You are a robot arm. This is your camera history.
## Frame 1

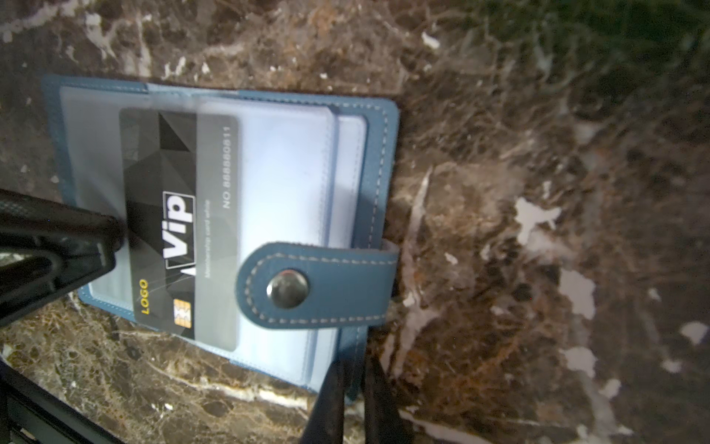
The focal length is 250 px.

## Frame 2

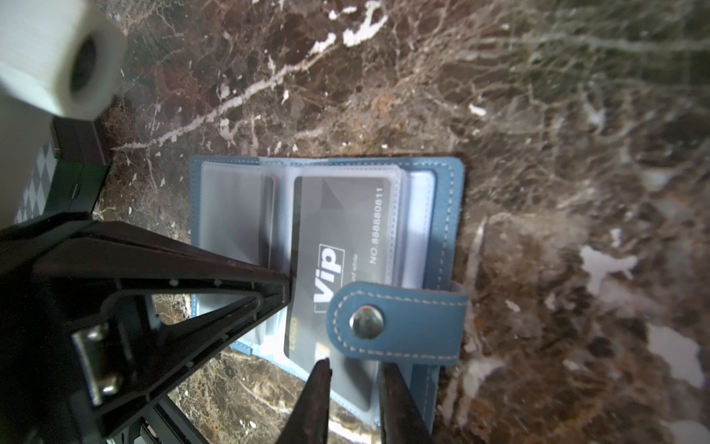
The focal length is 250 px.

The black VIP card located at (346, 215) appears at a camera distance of 0.101 m.
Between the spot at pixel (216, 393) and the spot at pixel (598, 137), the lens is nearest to the spot at pixel (598, 137).
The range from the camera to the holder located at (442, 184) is 0.088 m.
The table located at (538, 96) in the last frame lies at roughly 0.077 m from the camera.
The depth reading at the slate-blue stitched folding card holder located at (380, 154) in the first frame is 0.077 m.
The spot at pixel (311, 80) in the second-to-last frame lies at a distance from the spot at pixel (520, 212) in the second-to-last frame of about 0.079 m.
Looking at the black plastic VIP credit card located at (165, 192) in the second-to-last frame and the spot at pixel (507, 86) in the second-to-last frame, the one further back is the black plastic VIP credit card located at (165, 192) in the second-to-last frame.
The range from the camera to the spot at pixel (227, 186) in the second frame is 0.142 m.
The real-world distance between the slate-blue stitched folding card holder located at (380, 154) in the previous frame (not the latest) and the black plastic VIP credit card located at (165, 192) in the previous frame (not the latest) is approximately 0.085 m.
